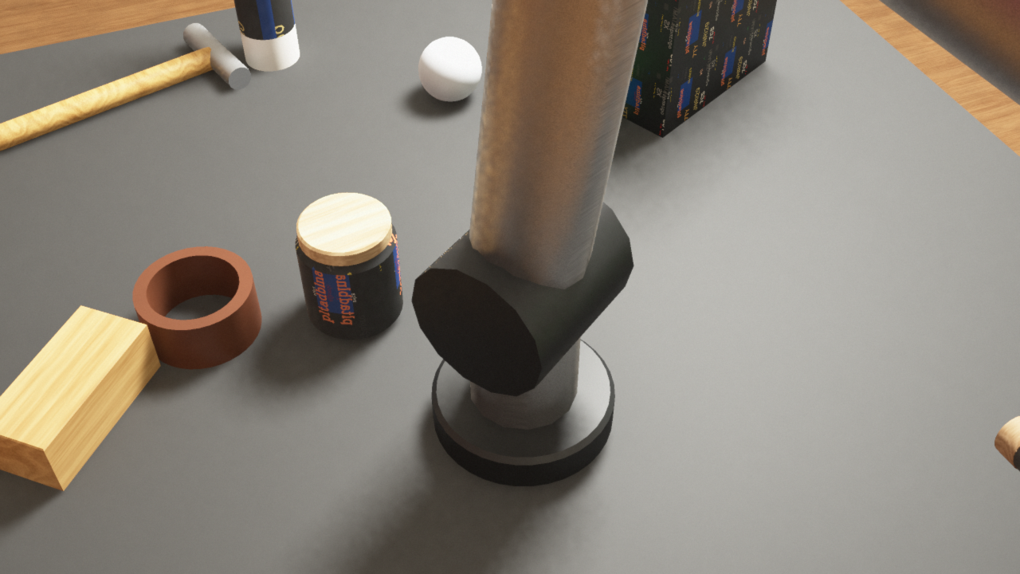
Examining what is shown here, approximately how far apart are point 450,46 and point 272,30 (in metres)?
0.20

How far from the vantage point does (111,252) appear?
1030 millimetres

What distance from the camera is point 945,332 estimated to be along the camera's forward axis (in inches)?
37.70

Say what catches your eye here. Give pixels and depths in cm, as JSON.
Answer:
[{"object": "hammer", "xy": [131, 88], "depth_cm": 117.9}, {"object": "jar", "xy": [349, 265], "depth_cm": 89.1}]

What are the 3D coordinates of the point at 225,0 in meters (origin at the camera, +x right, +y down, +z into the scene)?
(-0.631, -0.636, 2.487)

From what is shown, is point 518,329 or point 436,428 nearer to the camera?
point 518,329

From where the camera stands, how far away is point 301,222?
905mm

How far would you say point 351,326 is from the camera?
3.062 feet

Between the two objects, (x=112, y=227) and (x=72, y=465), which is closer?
(x=72, y=465)

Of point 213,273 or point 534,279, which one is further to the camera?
point 213,273

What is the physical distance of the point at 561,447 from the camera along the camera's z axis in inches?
32.63

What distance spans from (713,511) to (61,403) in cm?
49.3

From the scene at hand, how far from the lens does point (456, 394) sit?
865mm

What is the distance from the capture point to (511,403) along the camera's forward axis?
82.2 centimetres

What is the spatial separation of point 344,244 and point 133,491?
24.6 centimetres

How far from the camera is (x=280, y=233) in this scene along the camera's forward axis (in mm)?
1047

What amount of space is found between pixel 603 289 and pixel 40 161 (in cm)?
65.3

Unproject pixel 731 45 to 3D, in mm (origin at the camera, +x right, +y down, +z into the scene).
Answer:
(231, -251, 1164)
